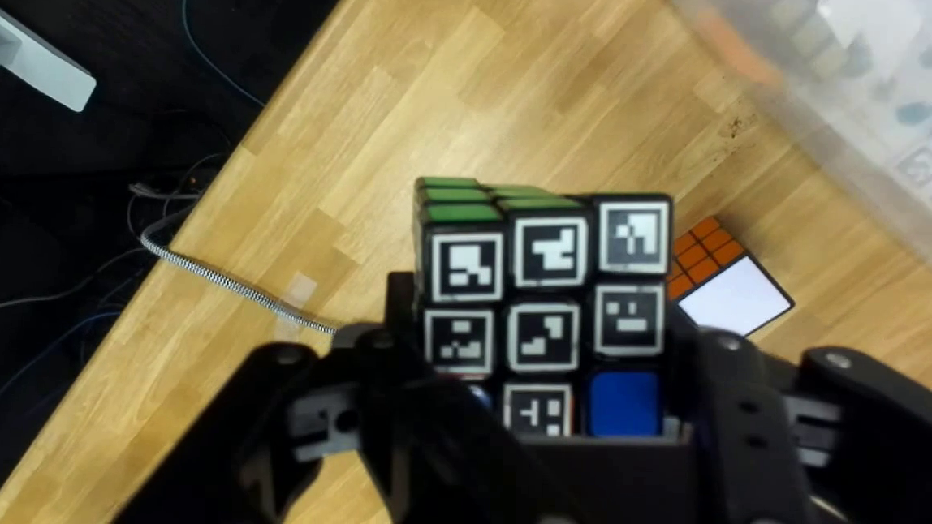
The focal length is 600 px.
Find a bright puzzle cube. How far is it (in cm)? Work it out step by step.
Position in the image: (540, 261)
Endpoints: (415, 305), (665, 311)
Size in the image = sqrt((665 - 415)^2 + (311 - 305)^2) = 250 px
True size ≈ 5.6 cm
Distance from the camera = focal length * true size / size in the image = 600 * 5.6 / 250 = 13.4 cm
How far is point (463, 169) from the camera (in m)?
0.415
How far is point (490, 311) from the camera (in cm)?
13.4
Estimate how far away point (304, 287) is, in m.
0.458
